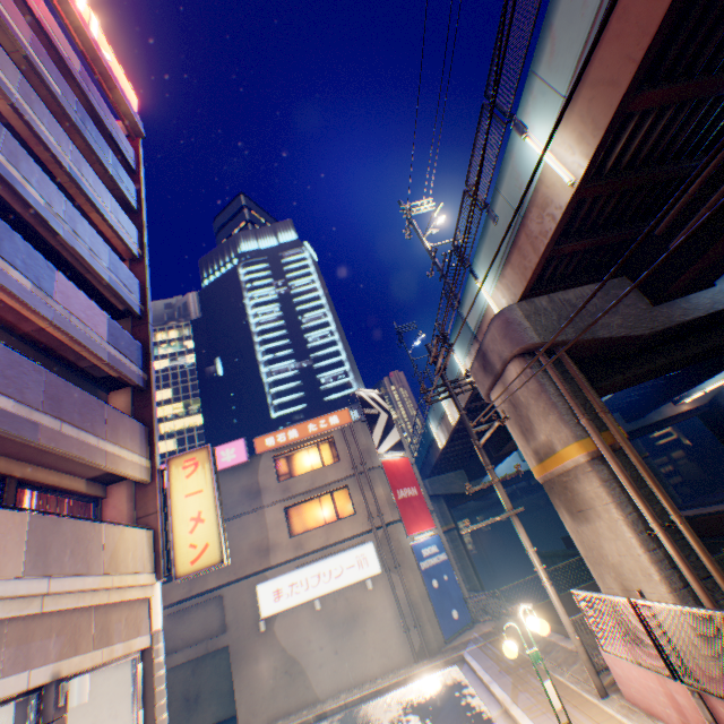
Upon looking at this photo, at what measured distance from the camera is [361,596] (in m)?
17.7

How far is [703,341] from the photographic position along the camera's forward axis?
11500 millimetres

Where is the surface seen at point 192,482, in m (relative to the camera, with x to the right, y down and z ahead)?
(-4.98, 3.55, 10.66)

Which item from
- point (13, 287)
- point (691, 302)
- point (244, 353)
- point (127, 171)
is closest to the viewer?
point (13, 287)

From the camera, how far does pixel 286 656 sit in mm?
16719

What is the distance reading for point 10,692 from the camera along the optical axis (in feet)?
18.2

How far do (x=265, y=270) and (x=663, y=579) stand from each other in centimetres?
6673

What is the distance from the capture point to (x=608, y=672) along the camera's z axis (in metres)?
8.77

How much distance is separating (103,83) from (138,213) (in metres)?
6.96

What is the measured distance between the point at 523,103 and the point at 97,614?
14.5 meters

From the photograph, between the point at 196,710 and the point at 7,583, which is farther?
the point at 196,710

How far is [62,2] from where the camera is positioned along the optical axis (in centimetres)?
1506

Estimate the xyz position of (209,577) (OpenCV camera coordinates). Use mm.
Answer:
(-7750, 10976, 18438)

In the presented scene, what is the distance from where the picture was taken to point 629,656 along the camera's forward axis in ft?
22.4

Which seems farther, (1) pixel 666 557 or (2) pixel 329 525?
(2) pixel 329 525

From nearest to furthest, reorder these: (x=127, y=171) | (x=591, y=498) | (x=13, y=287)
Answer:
(x=13, y=287)
(x=591, y=498)
(x=127, y=171)

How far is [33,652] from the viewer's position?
6.07 metres

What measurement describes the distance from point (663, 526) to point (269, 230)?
74.2 m

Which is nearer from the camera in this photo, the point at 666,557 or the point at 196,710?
the point at 666,557

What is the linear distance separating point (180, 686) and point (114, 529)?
60.3 feet

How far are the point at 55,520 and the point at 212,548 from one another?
3.86 m

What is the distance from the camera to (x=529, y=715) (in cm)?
863

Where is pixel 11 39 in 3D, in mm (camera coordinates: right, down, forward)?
(-10677, -9849, 11039)
